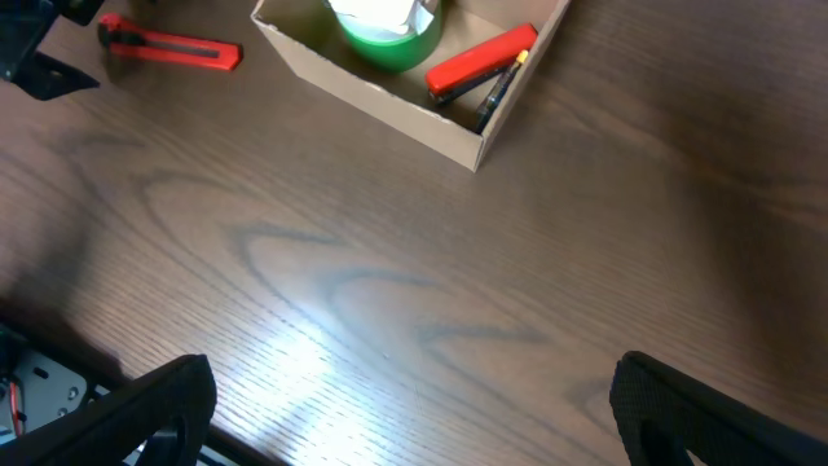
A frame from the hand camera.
How far across, left or right, is the box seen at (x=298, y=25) from the jaws, in centimetres? Just the number. Count right as positive.
-9.5
in gripper frame, up/down to the box, in centimetres? Just the number. Use signs: + is down.
-8.3
Determine the axial distance between the fingertips and the box. In centimetres, please. Just the number.
31.4
